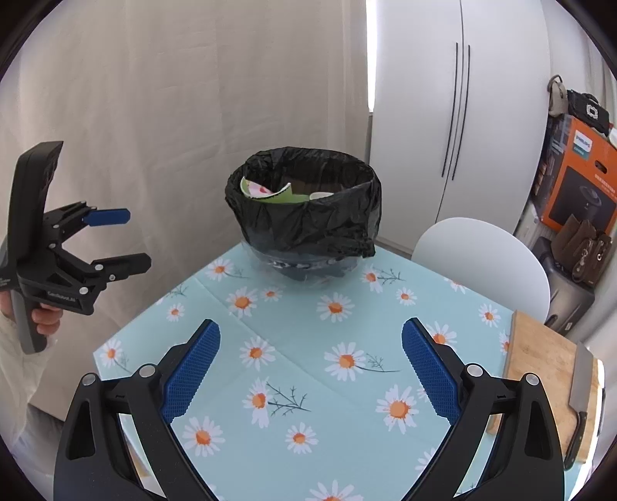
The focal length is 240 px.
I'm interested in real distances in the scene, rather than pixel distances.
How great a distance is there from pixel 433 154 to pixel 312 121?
73.0cm

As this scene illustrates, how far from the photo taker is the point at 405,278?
1.420 ft

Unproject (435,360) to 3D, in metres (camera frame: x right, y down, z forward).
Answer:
(0.049, 0.040, 0.075)

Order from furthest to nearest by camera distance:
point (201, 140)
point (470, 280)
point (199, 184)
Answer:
1. point (199, 184)
2. point (201, 140)
3. point (470, 280)

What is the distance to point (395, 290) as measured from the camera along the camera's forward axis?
411mm

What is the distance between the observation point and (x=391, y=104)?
1080 millimetres

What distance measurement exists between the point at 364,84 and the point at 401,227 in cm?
94.4

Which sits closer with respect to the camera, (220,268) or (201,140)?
(220,268)

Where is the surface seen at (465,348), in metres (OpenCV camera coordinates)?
(0.257, 0.151, 0.304)

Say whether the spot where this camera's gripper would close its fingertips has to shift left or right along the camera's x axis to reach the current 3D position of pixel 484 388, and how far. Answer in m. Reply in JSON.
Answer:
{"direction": "right", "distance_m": 0.058}

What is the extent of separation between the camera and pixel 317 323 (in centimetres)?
36.6

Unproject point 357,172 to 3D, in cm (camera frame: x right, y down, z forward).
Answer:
(9.1, -15.3, 41.2)

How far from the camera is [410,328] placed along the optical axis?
101 millimetres

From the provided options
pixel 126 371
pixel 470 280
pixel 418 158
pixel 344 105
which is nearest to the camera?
pixel 126 371

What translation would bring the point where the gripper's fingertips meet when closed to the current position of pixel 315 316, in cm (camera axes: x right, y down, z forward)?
(1.2, 6.1, 24.8)

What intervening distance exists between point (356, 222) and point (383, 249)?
0.718 ft

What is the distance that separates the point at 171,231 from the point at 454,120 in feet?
4.409

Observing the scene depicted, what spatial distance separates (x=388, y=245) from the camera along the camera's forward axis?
165.3cm

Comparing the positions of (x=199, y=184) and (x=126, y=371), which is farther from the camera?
(x=199, y=184)

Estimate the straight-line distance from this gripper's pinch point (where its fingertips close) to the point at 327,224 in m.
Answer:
0.172

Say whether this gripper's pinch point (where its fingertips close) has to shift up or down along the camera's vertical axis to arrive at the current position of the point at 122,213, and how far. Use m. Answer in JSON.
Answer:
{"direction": "up", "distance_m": 0.085}

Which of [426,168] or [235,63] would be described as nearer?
[235,63]

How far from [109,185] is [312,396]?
0.578 meters

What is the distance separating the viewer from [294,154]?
17.93 inches

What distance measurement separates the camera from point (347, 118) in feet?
3.293

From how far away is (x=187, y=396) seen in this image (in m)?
0.072

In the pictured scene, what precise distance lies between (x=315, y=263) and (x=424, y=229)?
1292 millimetres
